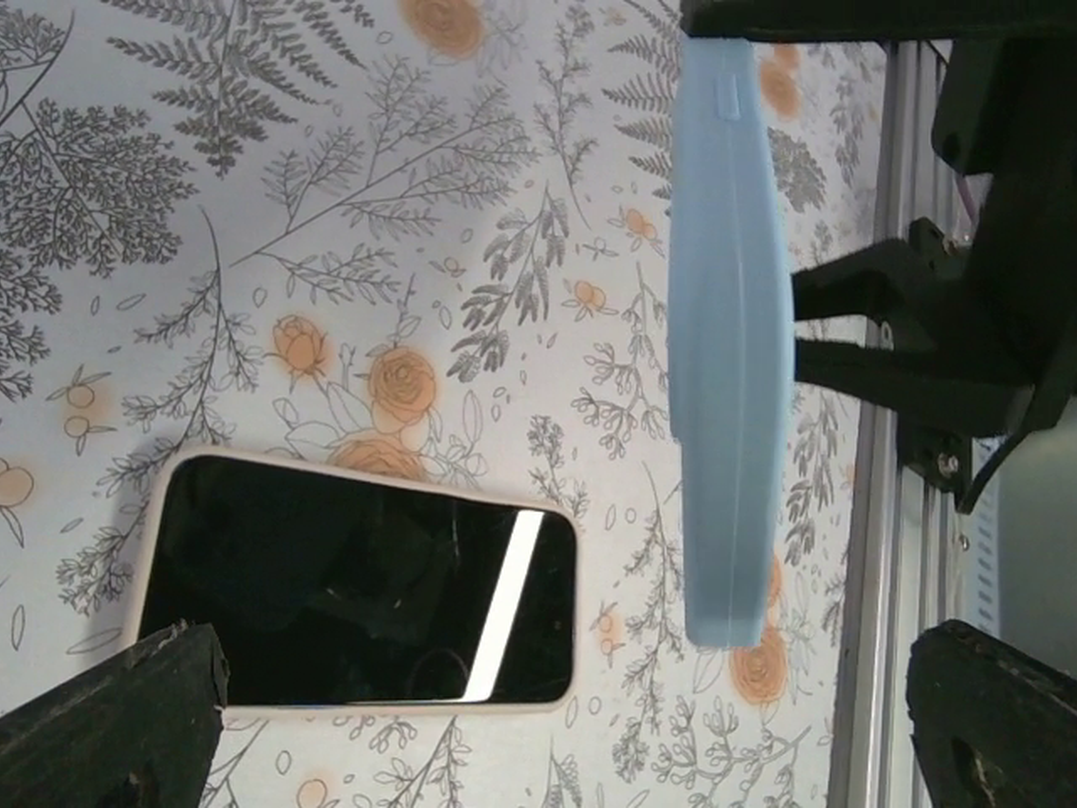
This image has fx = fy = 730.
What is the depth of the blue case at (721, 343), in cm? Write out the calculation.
Physical span ≈ 1.6 cm
Opposite edges: (668, 343), (793, 343)
Span in the image = 793 − 668 = 125 px
Distance = focal length × physical span / span in the image = 730 × 1.6 / 125 = 9.3 cm
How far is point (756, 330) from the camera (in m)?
0.093
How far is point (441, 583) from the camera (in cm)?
24.7
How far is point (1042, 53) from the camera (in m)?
0.159
